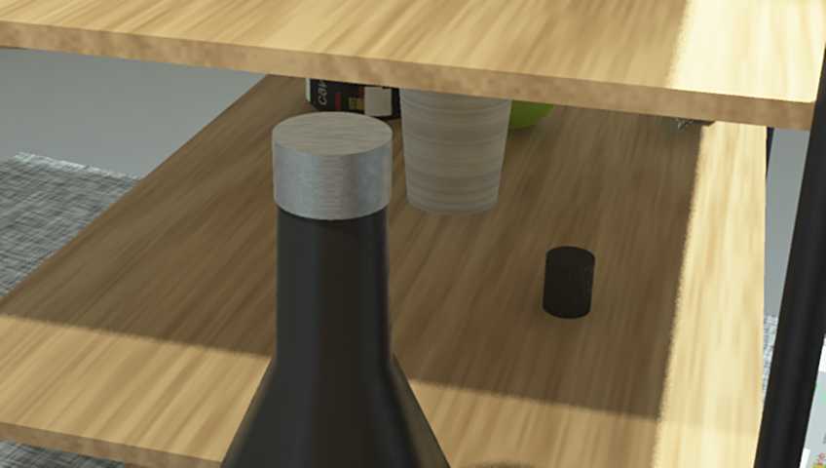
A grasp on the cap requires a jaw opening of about 0.8 inches.
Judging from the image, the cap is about 1.2 inches long.
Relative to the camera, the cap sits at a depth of 20.2 inches.
